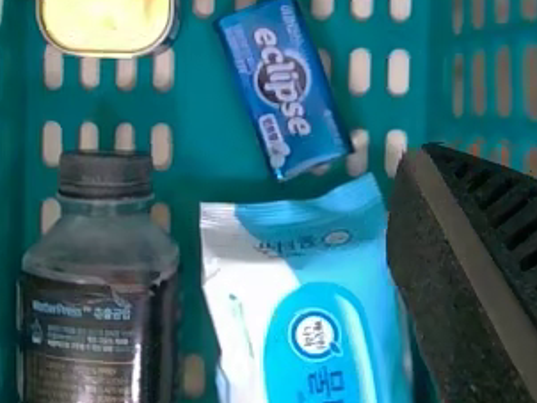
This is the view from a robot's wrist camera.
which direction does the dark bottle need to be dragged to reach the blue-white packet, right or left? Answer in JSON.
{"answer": "right"}
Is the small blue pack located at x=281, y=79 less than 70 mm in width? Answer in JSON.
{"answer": true}
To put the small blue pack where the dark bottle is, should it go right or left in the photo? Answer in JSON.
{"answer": "left"}
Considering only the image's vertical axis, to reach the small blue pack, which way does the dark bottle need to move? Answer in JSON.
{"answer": "up"}
